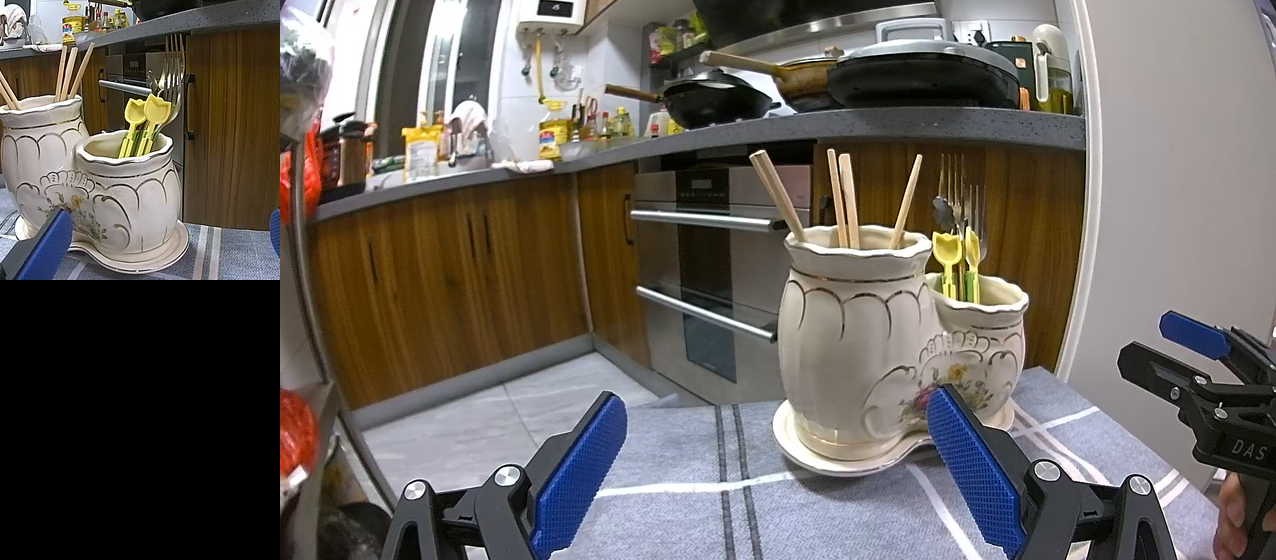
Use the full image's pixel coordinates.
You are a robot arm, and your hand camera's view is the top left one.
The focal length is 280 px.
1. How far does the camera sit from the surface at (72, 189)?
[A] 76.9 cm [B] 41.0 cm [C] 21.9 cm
C
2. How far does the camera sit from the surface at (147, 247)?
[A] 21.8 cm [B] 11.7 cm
A
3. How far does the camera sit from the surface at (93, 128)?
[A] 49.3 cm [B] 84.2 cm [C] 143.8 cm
C
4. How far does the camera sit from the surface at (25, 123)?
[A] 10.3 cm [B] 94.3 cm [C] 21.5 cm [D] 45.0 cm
C
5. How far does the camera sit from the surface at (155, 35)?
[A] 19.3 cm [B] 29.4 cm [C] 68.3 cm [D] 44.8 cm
C
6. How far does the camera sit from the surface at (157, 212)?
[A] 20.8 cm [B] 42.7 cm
A
